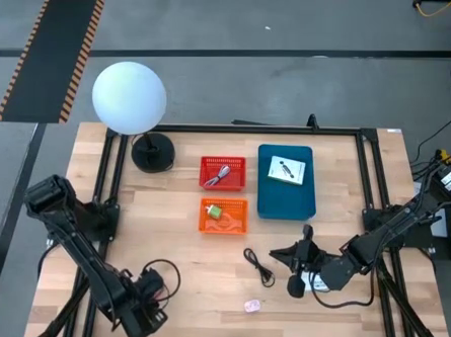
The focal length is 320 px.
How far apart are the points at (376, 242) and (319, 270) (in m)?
0.152
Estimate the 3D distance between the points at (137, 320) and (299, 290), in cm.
38.1
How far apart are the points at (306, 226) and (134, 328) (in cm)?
48.1
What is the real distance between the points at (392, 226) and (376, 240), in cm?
5.1
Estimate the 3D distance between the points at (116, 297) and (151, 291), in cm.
14.7
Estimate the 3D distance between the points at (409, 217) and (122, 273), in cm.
72.3
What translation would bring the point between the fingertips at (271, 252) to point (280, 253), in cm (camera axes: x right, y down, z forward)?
2.3, 0.0, -1.1
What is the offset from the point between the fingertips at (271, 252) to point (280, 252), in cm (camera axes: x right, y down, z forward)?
2.2, -0.4, -1.7
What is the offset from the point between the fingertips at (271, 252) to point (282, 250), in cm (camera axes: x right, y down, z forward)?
2.8, -0.9, -1.6
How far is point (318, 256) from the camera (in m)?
0.803
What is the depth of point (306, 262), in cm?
76.1
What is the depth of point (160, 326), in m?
0.807
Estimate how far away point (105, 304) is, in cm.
67.0
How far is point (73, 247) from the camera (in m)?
0.648
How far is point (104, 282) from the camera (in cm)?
67.0
